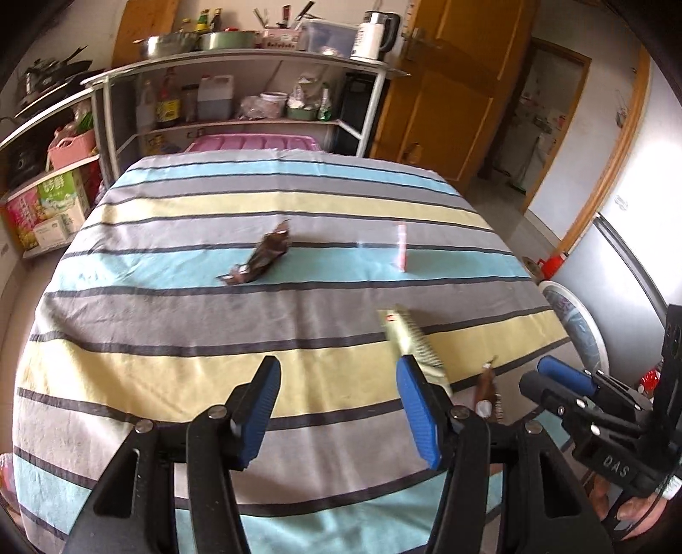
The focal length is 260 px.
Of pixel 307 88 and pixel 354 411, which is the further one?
pixel 307 88

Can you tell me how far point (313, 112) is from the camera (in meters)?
1.01

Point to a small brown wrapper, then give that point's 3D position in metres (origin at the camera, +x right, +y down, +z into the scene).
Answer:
(488, 394), at (0.111, 0.075, 0.158)

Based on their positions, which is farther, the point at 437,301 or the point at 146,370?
the point at 437,301

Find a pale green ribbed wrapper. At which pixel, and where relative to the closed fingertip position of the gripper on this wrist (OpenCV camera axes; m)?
(411, 339), offset (0.052, -0.002, 0.046)

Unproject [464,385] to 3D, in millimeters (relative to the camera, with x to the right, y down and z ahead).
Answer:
(97, 71, 174)

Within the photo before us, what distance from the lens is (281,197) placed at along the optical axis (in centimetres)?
28.9

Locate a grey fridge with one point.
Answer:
[631, 239]

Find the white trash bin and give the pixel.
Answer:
(576, 320)

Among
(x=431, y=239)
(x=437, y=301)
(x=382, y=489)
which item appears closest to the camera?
(x=382, y=489)

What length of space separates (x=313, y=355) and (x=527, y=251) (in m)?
2.03

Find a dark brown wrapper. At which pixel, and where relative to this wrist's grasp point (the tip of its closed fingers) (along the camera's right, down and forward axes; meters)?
(264, 258), offset (-0.058, -0.062, 0.075)

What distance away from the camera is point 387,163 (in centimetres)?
43.7

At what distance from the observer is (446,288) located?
9.59 inches

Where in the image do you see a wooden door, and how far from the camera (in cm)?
(452,94), 93.9 cm

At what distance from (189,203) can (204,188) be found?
37 mm

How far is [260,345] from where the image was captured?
6.54 inches

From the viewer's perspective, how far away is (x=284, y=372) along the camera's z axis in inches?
6.19

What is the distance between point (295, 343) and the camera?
0.17m

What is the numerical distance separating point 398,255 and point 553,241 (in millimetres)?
2564

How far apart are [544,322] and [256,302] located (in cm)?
31.9

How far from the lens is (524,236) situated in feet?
5.63

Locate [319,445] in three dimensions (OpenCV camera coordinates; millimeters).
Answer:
(-10, 87, 130)
